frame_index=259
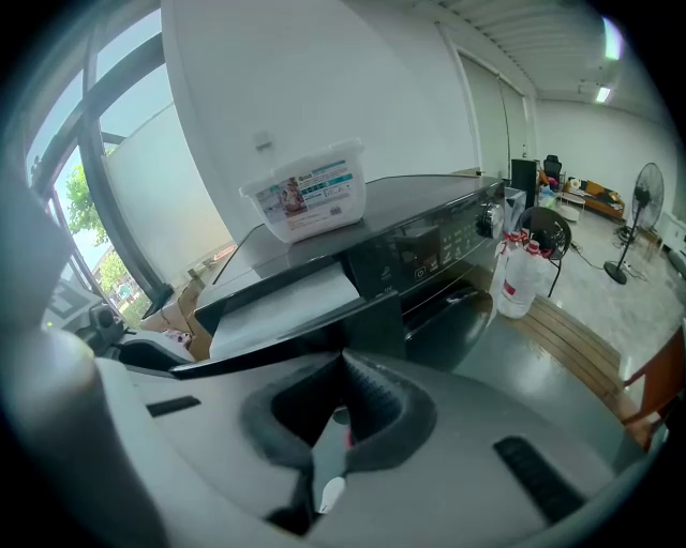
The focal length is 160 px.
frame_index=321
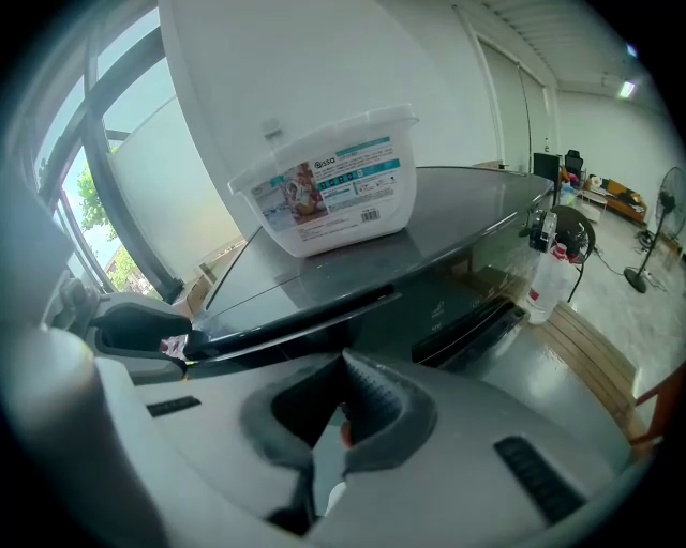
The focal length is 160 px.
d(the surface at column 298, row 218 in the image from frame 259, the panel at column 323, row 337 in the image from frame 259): 0.153 m.
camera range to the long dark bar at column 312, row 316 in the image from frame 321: 0.107 m.
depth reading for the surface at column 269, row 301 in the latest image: 0.134 m.
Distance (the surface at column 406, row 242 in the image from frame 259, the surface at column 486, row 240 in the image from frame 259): 0.211 m.
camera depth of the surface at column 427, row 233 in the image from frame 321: 0.128 m.
